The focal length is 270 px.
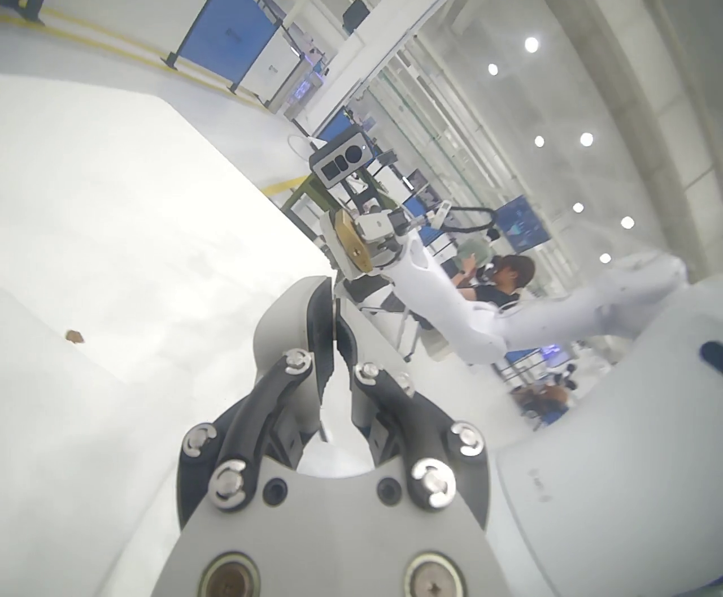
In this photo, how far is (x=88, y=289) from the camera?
0.794 ft

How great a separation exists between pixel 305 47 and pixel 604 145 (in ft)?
15.457

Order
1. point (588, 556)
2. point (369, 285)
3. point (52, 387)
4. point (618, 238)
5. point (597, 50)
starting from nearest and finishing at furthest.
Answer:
point (52, 387)
point (588, 556)
point (369, 285)
point (597, 50)
point (618, 238)

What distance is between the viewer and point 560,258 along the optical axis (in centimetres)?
466.4

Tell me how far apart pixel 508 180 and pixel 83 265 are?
5672mm

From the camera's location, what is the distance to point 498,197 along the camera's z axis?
15.824ft

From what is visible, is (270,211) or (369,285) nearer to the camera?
(270,211)

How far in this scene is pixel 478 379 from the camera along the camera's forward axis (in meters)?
3.898

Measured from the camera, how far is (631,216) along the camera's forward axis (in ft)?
11.978

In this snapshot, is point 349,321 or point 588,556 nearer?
point 349,321

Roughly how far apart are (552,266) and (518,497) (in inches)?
229.87

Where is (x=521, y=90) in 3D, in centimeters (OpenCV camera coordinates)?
(256.2, -301.0, 362.6)

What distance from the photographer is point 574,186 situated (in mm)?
3978

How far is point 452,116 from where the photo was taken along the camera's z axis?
4.356 m

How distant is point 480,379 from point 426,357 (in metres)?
1.675

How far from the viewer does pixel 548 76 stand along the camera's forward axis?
325.8 cm

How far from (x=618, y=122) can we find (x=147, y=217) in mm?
5078

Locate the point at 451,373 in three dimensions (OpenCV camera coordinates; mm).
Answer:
(1312, 859, 3210)

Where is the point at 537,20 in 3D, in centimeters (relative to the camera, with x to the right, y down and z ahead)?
(237.9, -341.8, 290.0)

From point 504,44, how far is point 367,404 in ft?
17.253

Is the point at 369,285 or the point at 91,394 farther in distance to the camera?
the point at 369,285

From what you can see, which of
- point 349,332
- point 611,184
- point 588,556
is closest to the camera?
point 349,332

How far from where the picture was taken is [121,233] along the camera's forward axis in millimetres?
306
